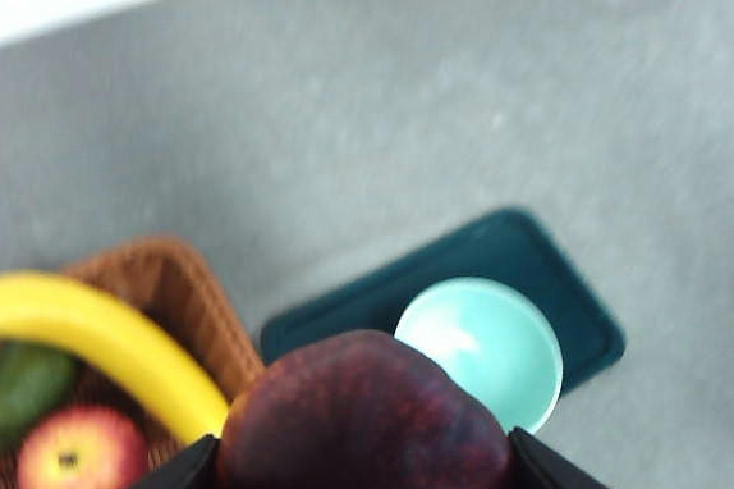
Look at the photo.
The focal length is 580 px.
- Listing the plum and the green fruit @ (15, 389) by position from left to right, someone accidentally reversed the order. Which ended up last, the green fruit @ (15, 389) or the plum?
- the green fruit
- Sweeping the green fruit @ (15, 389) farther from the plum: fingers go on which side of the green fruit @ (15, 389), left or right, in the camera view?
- right
